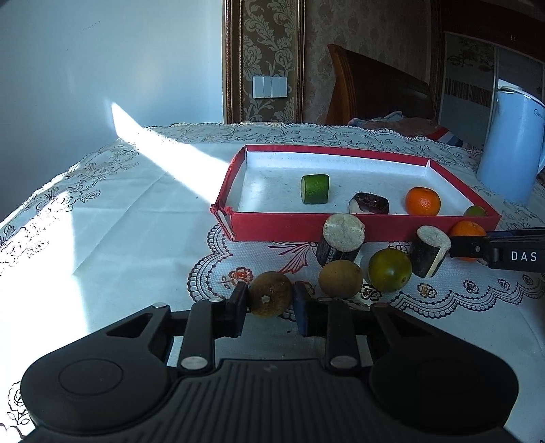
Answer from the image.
How much extra distance from the camera does point 130,139 have compared with point 138,419, in centimeters? Digits only. -> 53.0
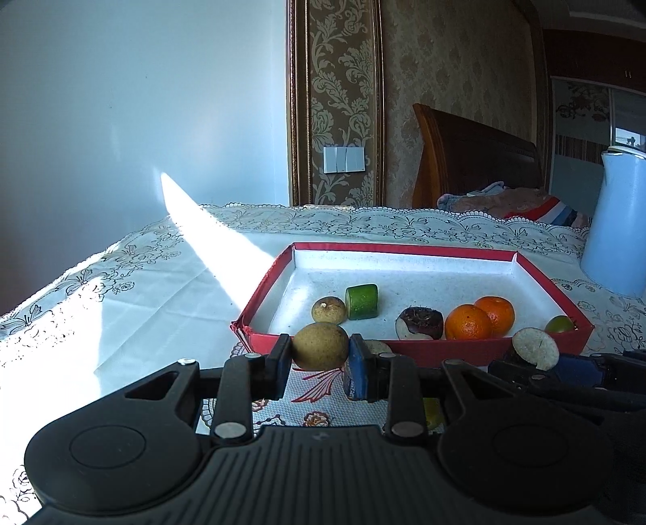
How much extra distance from the camera does point 403,60 have compared with point 161,124, in centimeters? Digits only. -> 33.0
